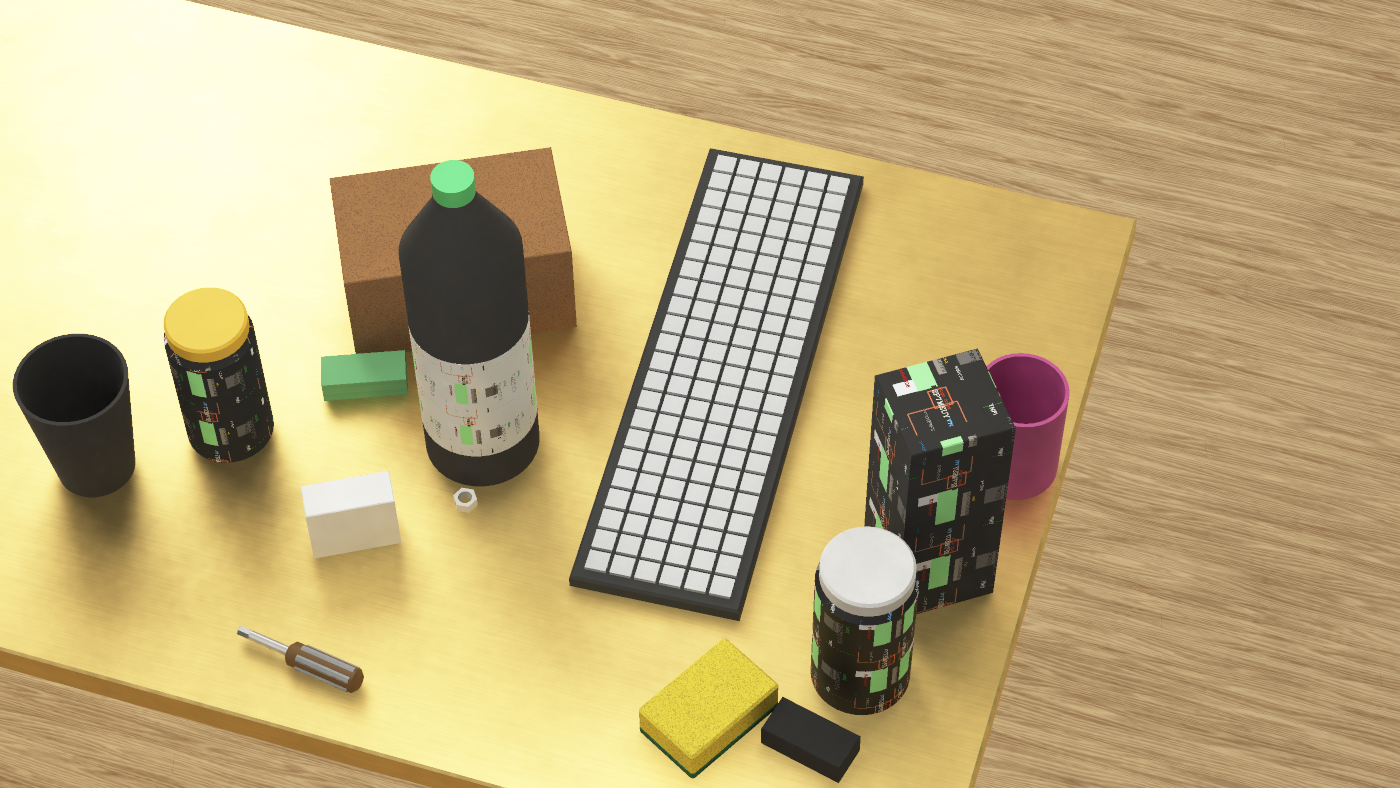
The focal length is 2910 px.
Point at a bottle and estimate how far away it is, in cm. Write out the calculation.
Position in the image: (470, 332)
Endpoints: (409, 329), (528, 316)
Span in pixels = sqrt((528 - 409)^2 + (329 - 316)^2) = 120 px
True span: about 8.6 cm
Depth = focal length * true span / span in pixels = 2910 * 8.6 / 120 = 208.6 cm
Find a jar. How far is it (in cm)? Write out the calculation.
Position in the image: (864, 620)
Endpoints: (813, 618), (914, 623)
Span in pixels = sqrt((914 - 813)^2 + (623 - 618)^2) = 101 px
True span: about 7.0 cm
Depth = focal length * true span / span in pixels = 2910 * 7.0 / 101 = 201.7 cm
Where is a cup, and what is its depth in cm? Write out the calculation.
Position in the image: (77, 394)
Endpoints: (66, 334), (80, 495)
Span in pixels = sqrt((80 - 66)^2 + (495 - 334)^2) = 162 px
True span: about 12.5 cm
Depth = focal length * true span / span in pixels = 2910 * 12.5 / 162 = 224.5 cm
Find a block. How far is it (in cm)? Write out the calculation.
Position in the image: (810, 739)
Endpoints: (768, 718), (852, 761)
Span in pixels = sqrt((852 - 768)^2 + (761 - 718)^2) = 94 px
True span: about 6.7 cm
Depth = focal length * true span / span in pixels = 2910 * 6.7 / 94 = 207.4 cm
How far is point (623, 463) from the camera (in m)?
2.21
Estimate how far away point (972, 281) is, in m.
2.33
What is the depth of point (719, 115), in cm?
347.5
